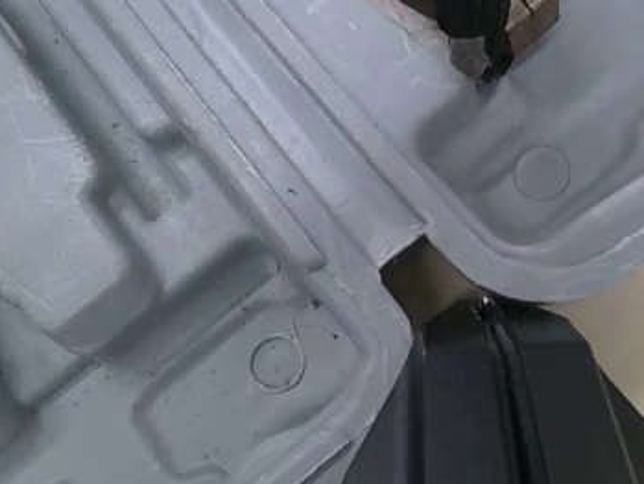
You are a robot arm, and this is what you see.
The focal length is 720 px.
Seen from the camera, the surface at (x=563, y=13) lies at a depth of 11 centimeters.
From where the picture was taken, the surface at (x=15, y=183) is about 11 centimeters away.
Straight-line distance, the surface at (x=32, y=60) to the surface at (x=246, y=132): 4 centimeters.
